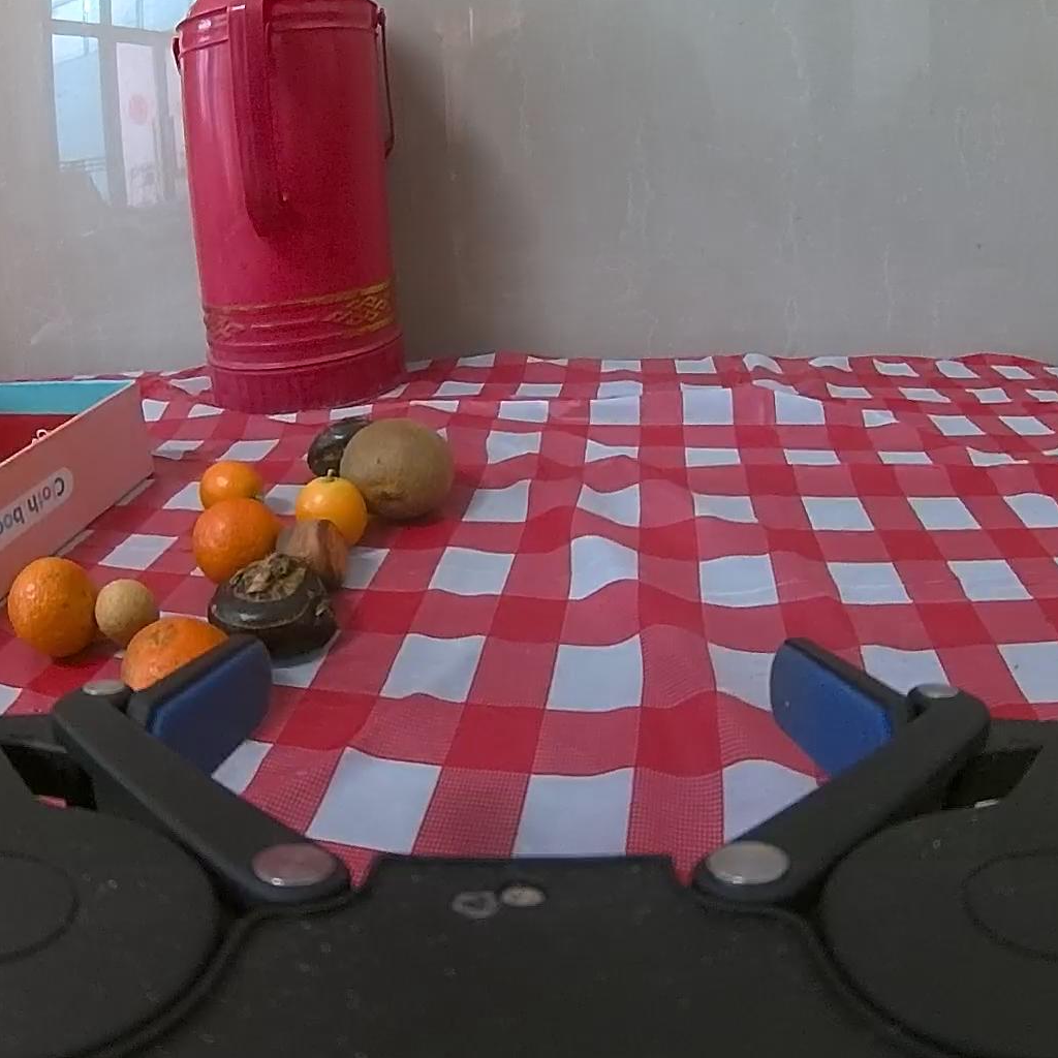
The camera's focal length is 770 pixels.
- Hauling the small yellow-brown fruit near (127, 608) over to the kiwi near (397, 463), which side of the small yellow-brown fruit near (127, 608) is the trailing side, right or left?
= left
- To grab the kiwi from the side while staying clear of the small yellow-brown fruit near (127, 608), approach from its right or left side, camera's view?
= right
